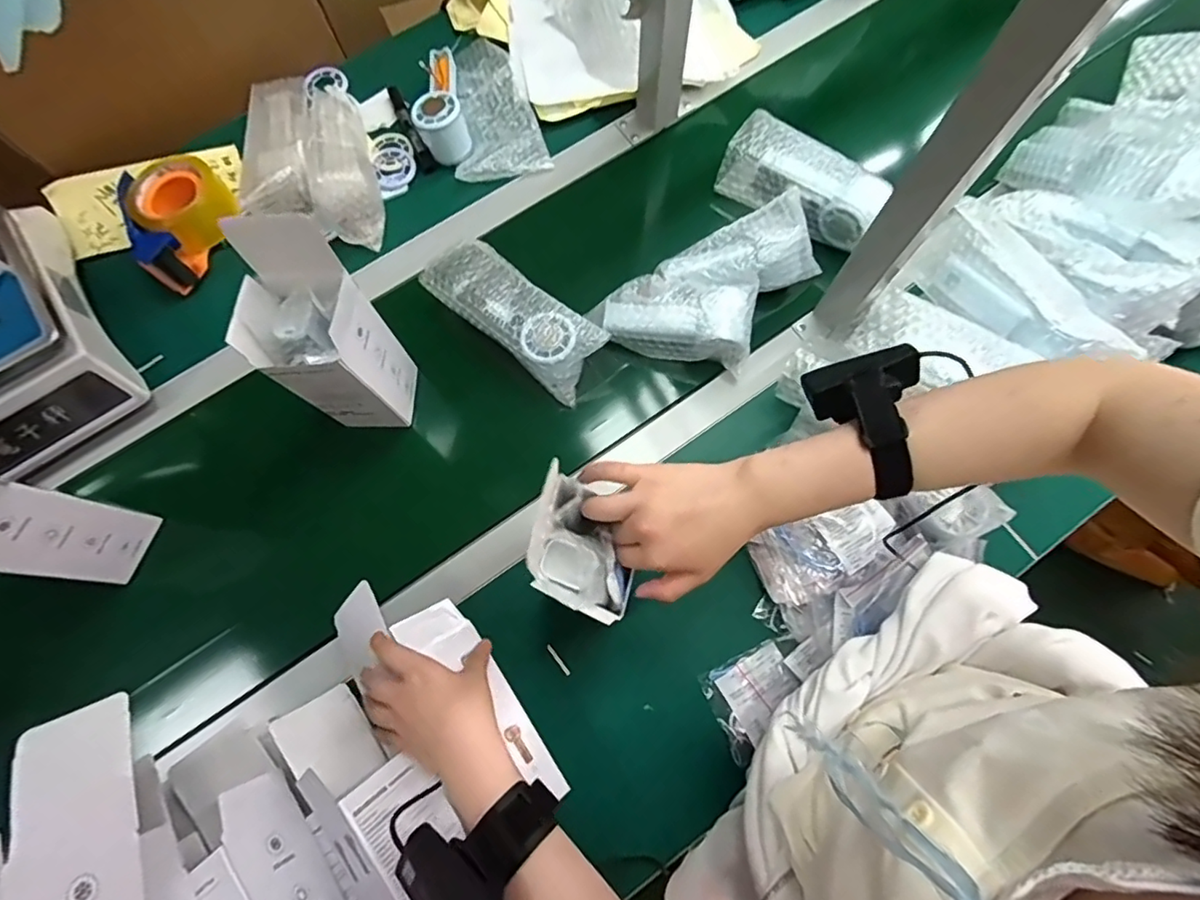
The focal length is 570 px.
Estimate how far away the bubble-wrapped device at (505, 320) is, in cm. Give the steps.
Edges: (421, 272), (576, 403)
Real span ≈ 21.5 cm
Span in pixels = sqrt((576 - 421)^2 + (403 - 272)^2) = 203 px
Distance = focal length * real span / span in pixels = 570 * 21.5 / 203 = 60.4 cm
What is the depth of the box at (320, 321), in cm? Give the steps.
Edges: (227, 218), (375, 427)
Real span ≈ 23.1 cm
Span in pixels = sqrt((375 - 227)^2 + (427 - 218)^2) = 256 px
Distance = focal length * real span / span in pixels = 570 * 23.1 / 256 = 51.4 cm
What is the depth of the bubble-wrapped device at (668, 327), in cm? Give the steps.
Edges: (597, 307), (752, 328)
Real span ≈ 16.6 cm
Span in pixels = sqrt((752 - 597)^2 + (328 - 307)^2) = 156 px
Distance = focal length * real span / span in pixels = 570 * 16.6 / 156 = 60.7 cm
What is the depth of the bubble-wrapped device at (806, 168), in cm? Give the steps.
Edges: (727, 144), (870, 224)
Real span ≈ 18.9 cm
Span in pixels = sqrt((870 - 727)^2 + (224 - 144)^2) = 164 px
Distance = focal length * real span / span in pixels = 570 * 18.9 / 164 = 65.7 cm
